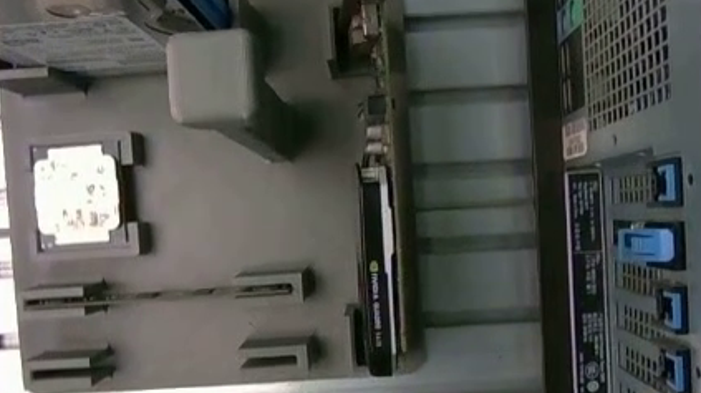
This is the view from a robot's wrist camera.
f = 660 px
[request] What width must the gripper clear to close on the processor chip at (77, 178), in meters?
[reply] 0.044 meters
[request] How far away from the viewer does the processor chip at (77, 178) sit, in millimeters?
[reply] 334 millimeters
